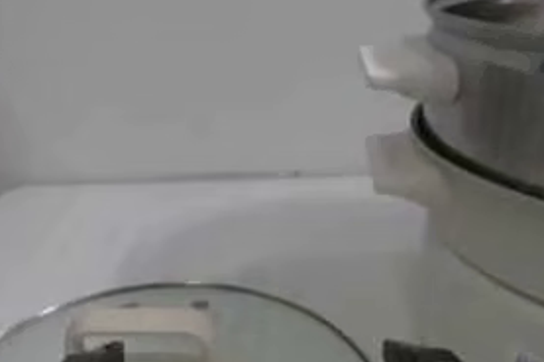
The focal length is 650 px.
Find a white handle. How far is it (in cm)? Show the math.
Pixel: (405, 67)
Edges: (362, 69), (456, 69)
Span in the image = 456 − 362 = 94 px
Physical span ≈ 4.8 cm
Depth = focal length × physical span / span in the image = 650 × 4.8 / 94 = 33.2 cm
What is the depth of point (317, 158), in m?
0.714
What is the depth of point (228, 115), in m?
0.699
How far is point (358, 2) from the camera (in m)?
0.646
